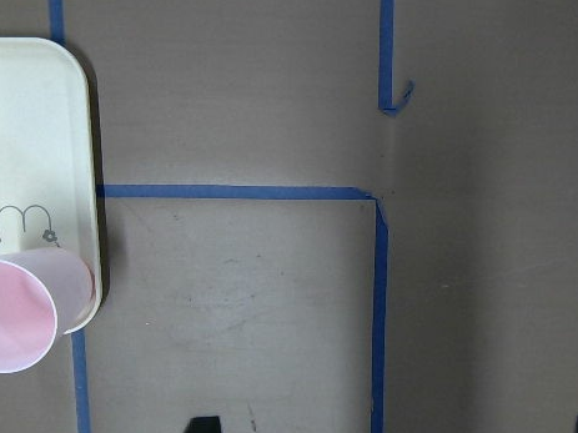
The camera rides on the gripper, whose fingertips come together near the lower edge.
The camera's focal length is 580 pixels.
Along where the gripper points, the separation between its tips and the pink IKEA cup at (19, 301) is 28 cm.
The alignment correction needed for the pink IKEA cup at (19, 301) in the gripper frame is 27 cm left and 4 cm down.
